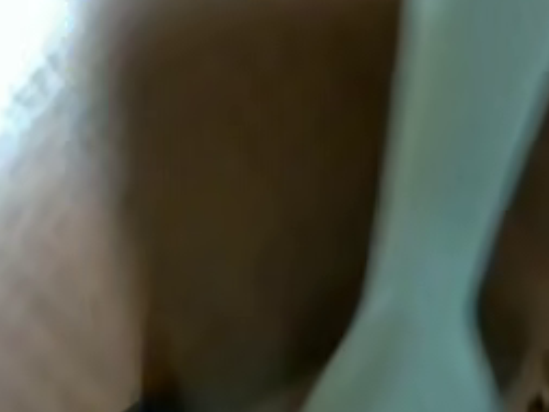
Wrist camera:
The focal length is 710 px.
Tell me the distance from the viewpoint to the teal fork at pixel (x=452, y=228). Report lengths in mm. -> 77 millimetres from the camera.
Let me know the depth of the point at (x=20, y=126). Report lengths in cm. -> 7.4 centimetres or so.
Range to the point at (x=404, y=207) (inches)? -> Estimated at 3.0 inches.
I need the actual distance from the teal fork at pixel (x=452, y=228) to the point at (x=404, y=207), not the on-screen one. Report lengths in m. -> About 0.006 metres.
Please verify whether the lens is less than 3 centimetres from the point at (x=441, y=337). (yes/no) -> no
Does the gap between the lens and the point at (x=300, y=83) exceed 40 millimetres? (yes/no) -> yes
